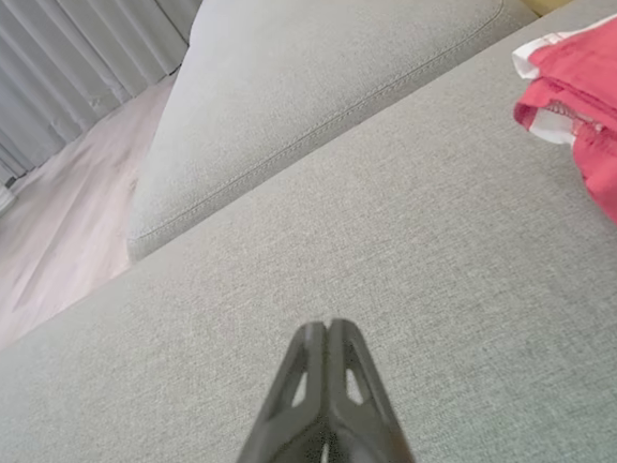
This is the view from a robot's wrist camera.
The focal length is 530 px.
Prompt: the depth at the spot at 295,238? (Unit: centimetres) Tell me briefly.
Response: Maybe 32.6 cm.

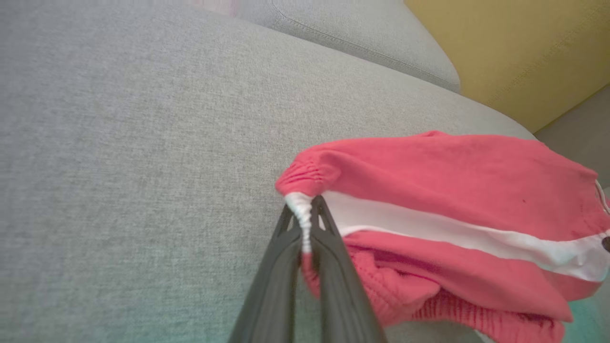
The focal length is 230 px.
Prompt: the depth at the spot at 418,146? (Unit: centimetres) Tell me briefly.
Response: Maybe 16.1 cm.

